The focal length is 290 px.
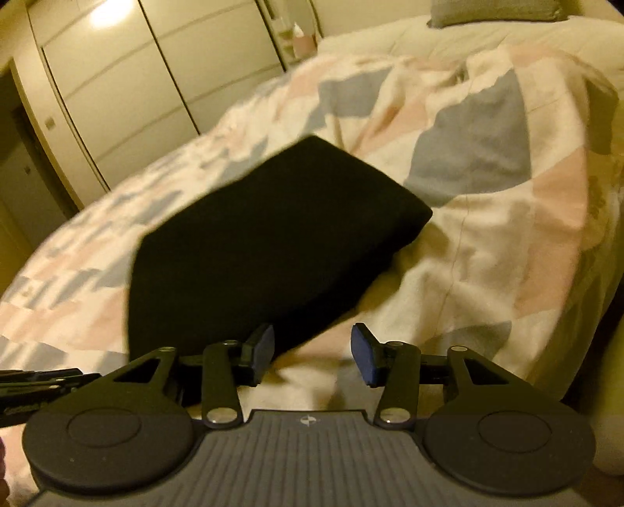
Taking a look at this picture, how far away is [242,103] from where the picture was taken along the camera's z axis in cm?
100.6

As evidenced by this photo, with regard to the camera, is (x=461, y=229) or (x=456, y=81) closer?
(x=461, y=229)

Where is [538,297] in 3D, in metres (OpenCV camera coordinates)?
(0.177, 0.024, 0.174)

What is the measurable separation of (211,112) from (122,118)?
72.9cm

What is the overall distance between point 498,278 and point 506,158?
0.115 metres

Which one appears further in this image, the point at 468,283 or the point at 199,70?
the point at 199,70

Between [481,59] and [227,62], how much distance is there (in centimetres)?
218.3

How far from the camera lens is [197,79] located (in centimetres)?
175.5

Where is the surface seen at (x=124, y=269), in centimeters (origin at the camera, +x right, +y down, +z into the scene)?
(-30.3, 0.6, 40.2)

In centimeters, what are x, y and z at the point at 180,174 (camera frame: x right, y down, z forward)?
(-39.3, -27.7, 77.8)

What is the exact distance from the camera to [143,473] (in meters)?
0.036

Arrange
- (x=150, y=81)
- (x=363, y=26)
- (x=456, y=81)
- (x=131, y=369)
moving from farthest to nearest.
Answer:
(x=150, y=81) → (x=363, y=26) → (x=456, y=81) → (x=131, y=369)

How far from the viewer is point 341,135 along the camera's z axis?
0.377 metres

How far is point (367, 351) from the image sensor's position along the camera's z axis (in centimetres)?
10.1

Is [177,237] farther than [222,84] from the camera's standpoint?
No

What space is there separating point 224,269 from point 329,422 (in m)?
0.204

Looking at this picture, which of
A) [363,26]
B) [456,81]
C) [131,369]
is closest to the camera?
[131,369]

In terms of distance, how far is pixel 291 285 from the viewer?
0.206 m

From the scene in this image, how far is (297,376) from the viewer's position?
0.620 feet

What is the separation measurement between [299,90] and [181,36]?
1.975 metres

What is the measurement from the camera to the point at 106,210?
0.908 meters

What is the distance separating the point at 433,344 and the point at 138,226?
0.657m

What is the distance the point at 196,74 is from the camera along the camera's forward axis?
1.730 metres
